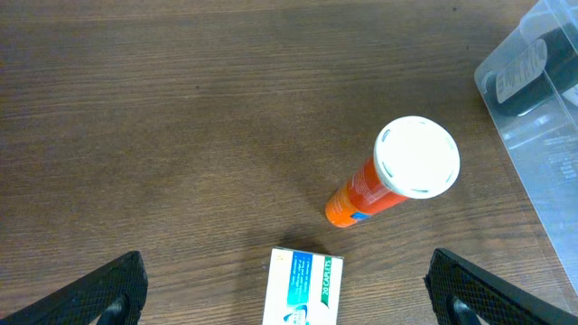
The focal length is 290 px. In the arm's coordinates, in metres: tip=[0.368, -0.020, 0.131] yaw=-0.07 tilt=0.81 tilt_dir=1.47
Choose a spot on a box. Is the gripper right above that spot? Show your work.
Box: at (305, 284)
Going straight down, the gripper lands at: (282, 269)
Error right in the image ≈ 0.016 m
Error up in the image ≈ -0.009 m
Image right, in the arm's axes = (cos(yaw), sin(yaw)) = (cos(-0.07), sin(-0.07)) = (0.998, -0.070)
Image up, in the arm's axes = (-sin(yaw), cos(yaw)) = (0.070, 0.998)
Move = error right * image right + error up * image up = 0.016 * (0.998, -0.070) + (-0.009) * (0.070, 0.998) = (0.015, -0.010) m
New position = tip + move = (0.368, -0.020) + (0.015, -0.010) = (0.383, -0.030) m
Length of the move = sqrt(0.015^2 + (-0.010)^2) = 0.018 m
Lined up (within 0.02 m)? 0.018 < 0.02, so yes
